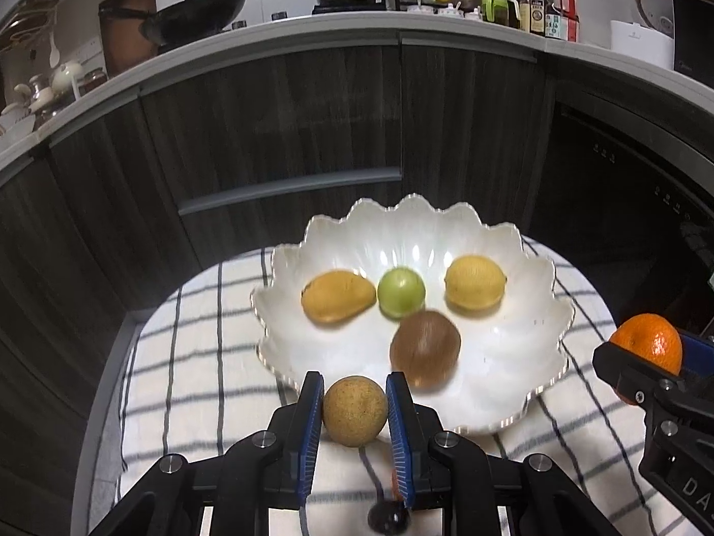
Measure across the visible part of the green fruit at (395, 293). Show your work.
True span ~ 4.7 cm
Edge pixels: (379, 302), (422, 281)
Apparent span = sqrt((422 - 379)**2 + (302 - 281)**2) = 48 px
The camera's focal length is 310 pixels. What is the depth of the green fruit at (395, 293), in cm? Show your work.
Depth = focal length * true span / apparent span = 310 * 4.7 / 48 = 30.4 cm
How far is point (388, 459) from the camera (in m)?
0.225
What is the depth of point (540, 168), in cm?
70.4
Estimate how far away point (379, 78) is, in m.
0.554
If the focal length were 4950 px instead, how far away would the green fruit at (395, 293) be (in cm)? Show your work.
Depth = focal length * true span / apparent span = 4950 * 4.7 / 48 = 484.7 cm
